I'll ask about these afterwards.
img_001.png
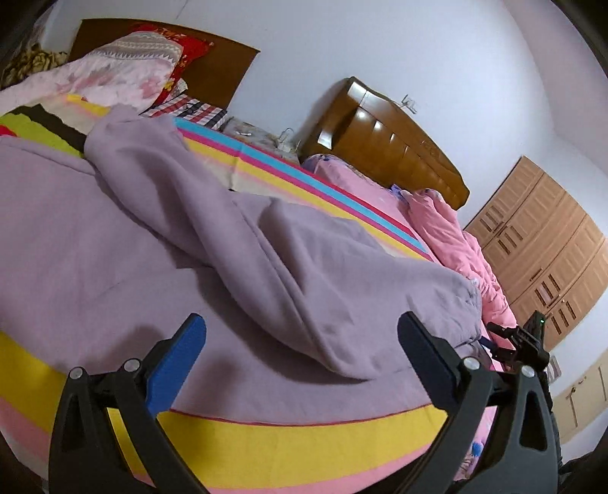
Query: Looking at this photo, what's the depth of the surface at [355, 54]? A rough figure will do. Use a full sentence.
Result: The distance between the lens and the surface at [355, 54] is 1.12 m.
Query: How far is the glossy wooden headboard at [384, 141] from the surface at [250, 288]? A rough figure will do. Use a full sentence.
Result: The real-world distance between the glossy wooden headboard at [384, 141] and the surface at [250, 288] is approximately 1.65 m.
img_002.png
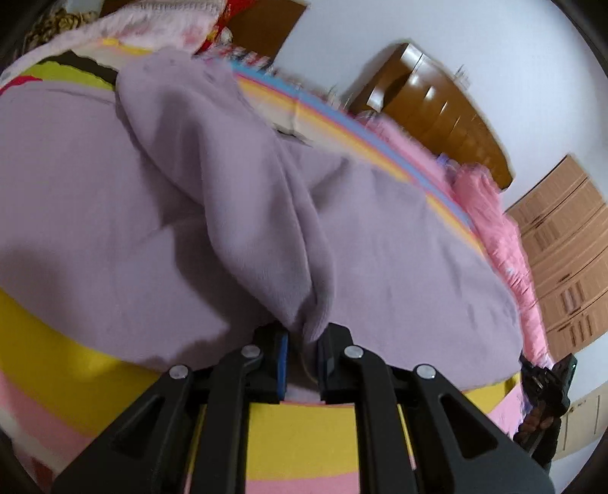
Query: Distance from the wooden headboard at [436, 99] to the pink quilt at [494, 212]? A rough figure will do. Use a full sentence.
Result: Measured in 3D, the distance from the pink quilt at [494, 212] to the wooden headboard at [436, 99] is 0.82 m.
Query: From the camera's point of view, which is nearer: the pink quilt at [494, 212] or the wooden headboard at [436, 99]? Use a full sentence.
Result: Looking at the pink quilt at [494, 212] and the wooden headboard at [436, 99], the camera sits closer to the pink quilt.
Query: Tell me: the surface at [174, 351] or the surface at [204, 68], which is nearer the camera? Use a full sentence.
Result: Between the surface at [204, 68] and the surface at [174, 351], the nearer to the camera turns out to be the surface at [174, 351].
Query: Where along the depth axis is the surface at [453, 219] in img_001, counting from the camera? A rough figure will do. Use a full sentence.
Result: The distance between the lens and the surface at [453, 219] in img_001 is 1.19 m.
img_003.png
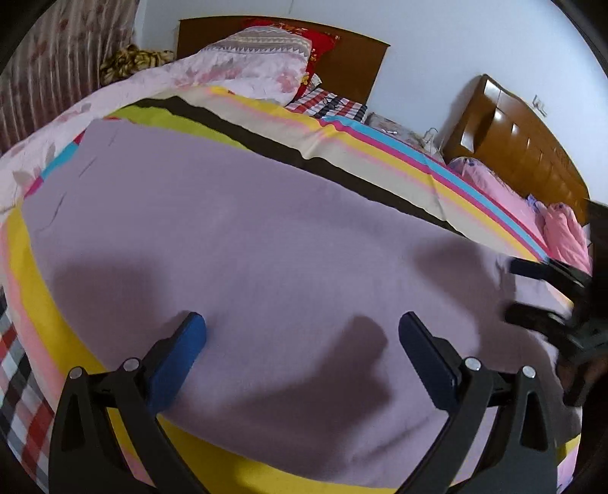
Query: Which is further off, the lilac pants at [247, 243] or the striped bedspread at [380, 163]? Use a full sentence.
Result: As for the lilac pants at [247, 243] and the striped bedspread at [380, 163], the farther away is the striped bedspread.
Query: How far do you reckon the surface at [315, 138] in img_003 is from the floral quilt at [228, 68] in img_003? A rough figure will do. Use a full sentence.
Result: Taking depth into account, the surface at [315, 138] in img_003 and the floral quilt at [228, 68] in img_003 are 0.91 m apart.
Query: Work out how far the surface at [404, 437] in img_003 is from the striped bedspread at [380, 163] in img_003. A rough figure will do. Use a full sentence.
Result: The actual distance between the surface at [404, 437] in img_003 and the striped bedspread at [380, 163] in img_003 is close to 0.30 m.
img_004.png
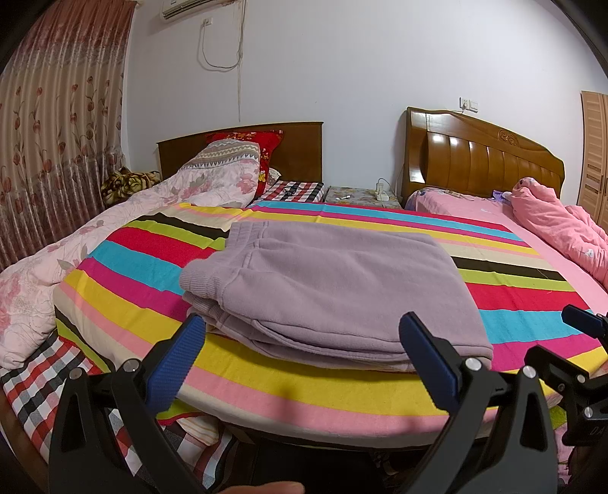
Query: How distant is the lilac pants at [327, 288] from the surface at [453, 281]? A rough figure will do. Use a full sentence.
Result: As the crow flies, the surface at [453, 281] to the lilac pants at [327, 288] is 0.15 m.
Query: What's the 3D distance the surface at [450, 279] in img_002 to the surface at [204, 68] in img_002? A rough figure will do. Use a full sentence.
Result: The distance from the surface at [450, 279] in img_002 to the surface at [204, 68] in img_002 is 0.44 m.
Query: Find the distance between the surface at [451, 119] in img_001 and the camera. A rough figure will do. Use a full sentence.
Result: The z-distance from the camera to the surface at [451, 119] in img_001 is 1.50 m.
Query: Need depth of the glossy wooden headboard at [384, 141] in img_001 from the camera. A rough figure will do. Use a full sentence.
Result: The distance between the lens and the glossy wooden headboard at [384, 141] in img_001 is 1.46 m.
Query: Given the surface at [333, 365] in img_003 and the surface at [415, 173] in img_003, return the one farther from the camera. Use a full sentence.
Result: Between the surface at [333, 365] in img_003 and the surface at [415, 173] in img_003, the more distant from the lens is the surface at [415, 173] in img_003.
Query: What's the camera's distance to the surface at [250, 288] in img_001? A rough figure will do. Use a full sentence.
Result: The camera sees the surface at [250, 288] in img_001 at a depth of 0.15 m.
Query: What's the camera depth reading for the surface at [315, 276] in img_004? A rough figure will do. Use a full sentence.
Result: Along the camera's viewing axis, the surface at [315, 276] in img_004 is 0.23 m out.
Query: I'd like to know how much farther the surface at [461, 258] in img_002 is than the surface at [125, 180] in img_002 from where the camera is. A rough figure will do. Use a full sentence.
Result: The depth gap between the surface at [125, 180] in img_002 and the farther surface at [461, 258] in img_002 is 0.19 m.
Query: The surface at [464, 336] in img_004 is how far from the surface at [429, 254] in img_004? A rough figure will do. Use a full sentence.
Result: Going straight from the surface at [429, 254] in img_004 to the surface at [464, 336] in img_004 covers 0.13 m.
